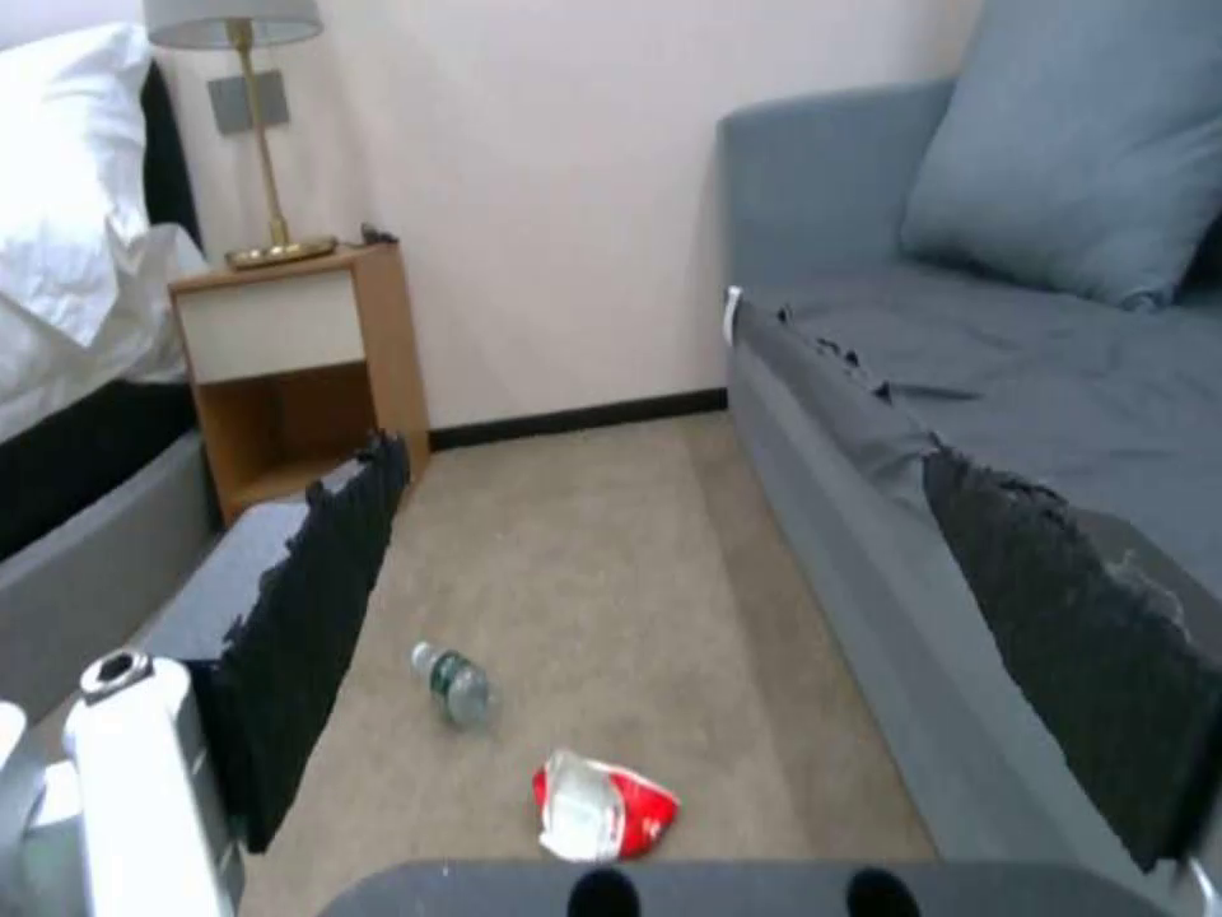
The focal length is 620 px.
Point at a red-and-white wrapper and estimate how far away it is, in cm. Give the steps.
Location: (605, 813)
Edge pixels: (534, 795), (660, 835)
Size in pixels = √((660 − 534)² + (835 − 795)²) = 132 px
True size ≈ 14.4 cm
Distance = focal length × true size / size in pixels = 620 × 14.4 / 132 = 67.6 cm
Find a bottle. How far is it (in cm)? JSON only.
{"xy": [460, 685], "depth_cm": 81.7}
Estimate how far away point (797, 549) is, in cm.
98.9
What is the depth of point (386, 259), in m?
1.47
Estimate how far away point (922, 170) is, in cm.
132.7
